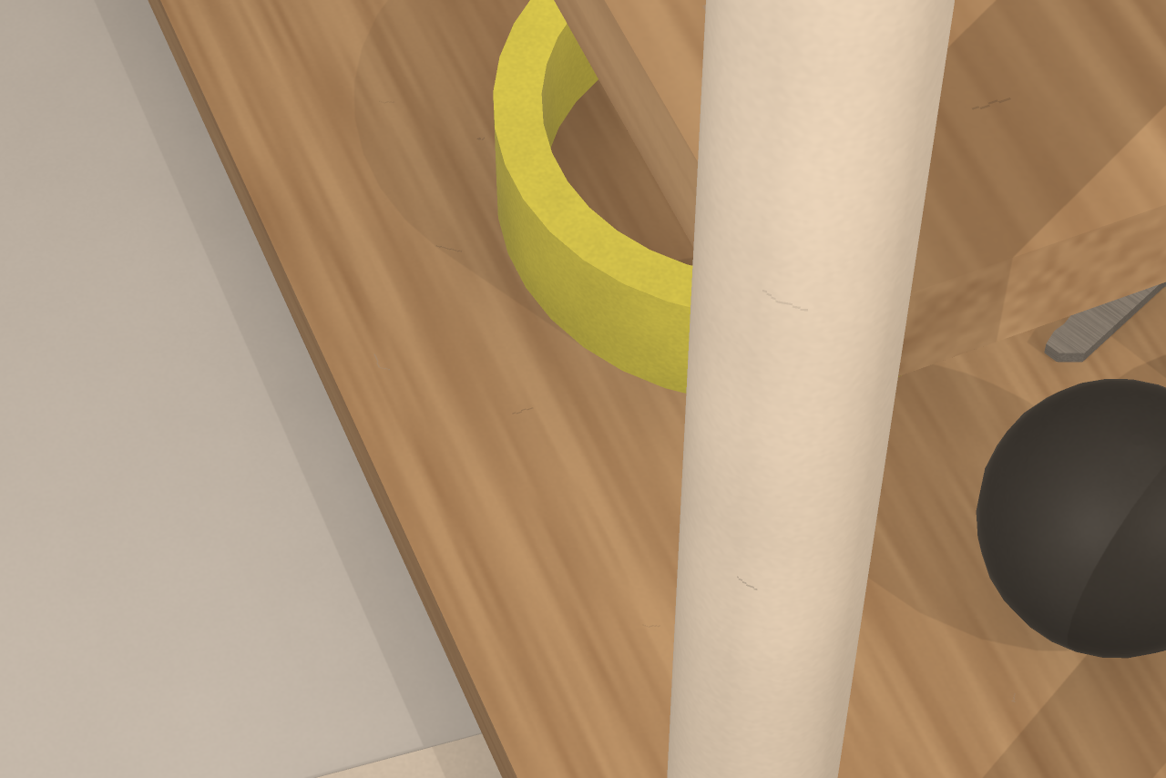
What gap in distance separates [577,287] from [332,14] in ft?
0.291

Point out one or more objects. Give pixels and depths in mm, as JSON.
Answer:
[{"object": "ball", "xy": [1082, 517], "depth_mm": 433}]

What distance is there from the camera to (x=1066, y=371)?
1.623ft

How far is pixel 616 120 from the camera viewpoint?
526mm

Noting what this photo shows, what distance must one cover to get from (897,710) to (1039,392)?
0.218 ft

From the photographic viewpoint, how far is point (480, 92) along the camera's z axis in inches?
20.88

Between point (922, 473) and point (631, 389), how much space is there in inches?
1.98

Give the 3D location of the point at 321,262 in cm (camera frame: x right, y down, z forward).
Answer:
(-4.5, -2.2, 50.8)

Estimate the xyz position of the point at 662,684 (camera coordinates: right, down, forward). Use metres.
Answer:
(0.012, 0.046, 0.460)

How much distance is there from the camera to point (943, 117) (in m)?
0.259

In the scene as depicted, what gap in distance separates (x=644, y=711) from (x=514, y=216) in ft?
0.297

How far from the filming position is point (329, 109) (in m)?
0.528

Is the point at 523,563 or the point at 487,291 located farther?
the point at 487,291

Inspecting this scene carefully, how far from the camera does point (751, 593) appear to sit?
0.264 metres

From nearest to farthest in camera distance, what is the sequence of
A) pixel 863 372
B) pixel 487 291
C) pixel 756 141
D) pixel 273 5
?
pixel 756 141 < pixel 863 372 < pixel 487 291 < pixel 273 5

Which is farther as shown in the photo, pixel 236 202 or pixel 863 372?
pixel 236 202

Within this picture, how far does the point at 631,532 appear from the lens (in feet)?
1.562

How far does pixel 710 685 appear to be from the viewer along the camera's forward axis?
28.0 centimetres
